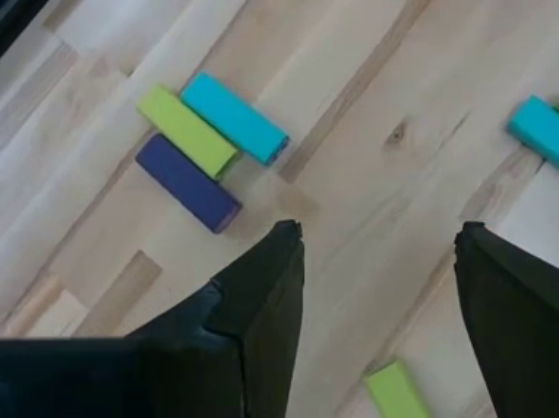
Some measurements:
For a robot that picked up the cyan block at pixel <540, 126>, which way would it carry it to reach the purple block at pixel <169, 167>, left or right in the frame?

Left

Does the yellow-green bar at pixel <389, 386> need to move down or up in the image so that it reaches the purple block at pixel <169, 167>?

Up

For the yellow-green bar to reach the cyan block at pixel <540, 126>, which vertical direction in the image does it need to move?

Up

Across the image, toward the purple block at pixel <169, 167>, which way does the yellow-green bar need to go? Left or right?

Left

